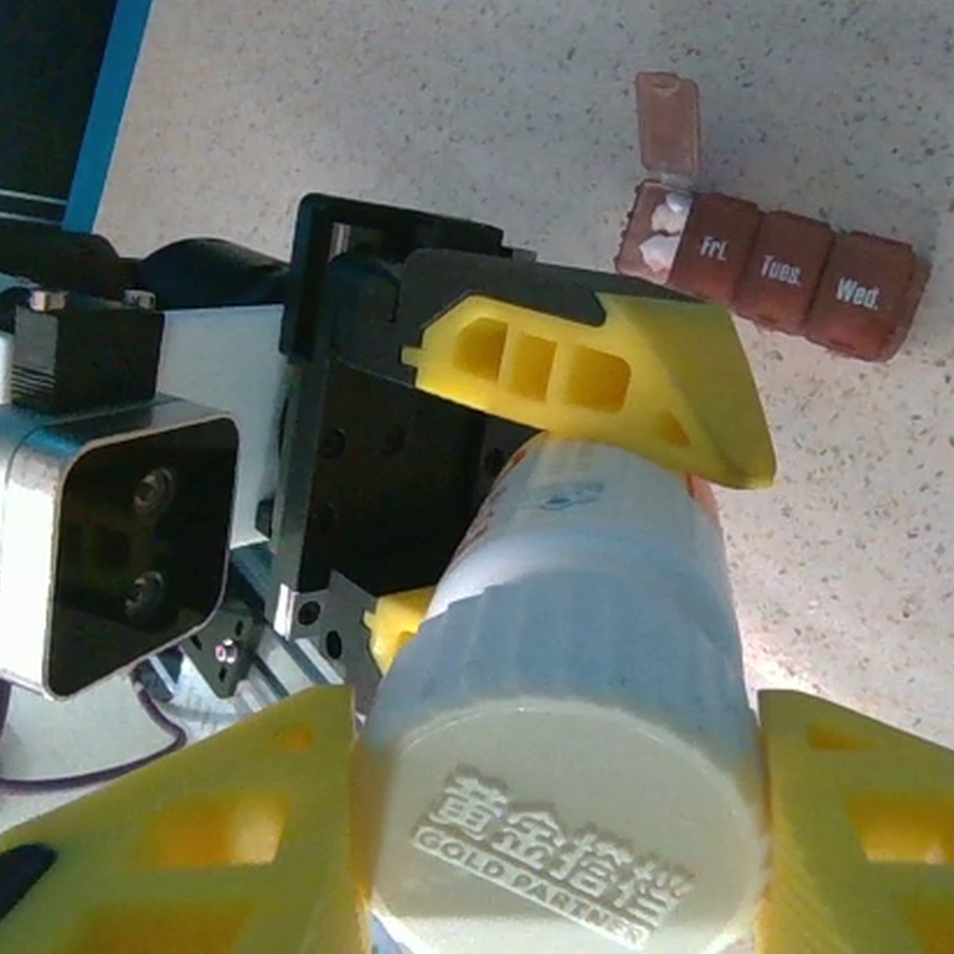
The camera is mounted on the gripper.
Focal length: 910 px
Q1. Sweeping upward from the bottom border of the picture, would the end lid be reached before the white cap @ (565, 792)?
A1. no

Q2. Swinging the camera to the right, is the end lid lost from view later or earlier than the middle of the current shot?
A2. later

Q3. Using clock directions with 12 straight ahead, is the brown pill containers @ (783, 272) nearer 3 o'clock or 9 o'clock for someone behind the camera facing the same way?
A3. 3 o'clock

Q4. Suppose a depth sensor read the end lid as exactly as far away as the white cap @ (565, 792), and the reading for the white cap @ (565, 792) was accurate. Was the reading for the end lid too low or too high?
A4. too low

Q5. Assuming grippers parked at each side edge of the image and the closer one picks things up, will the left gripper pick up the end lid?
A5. no

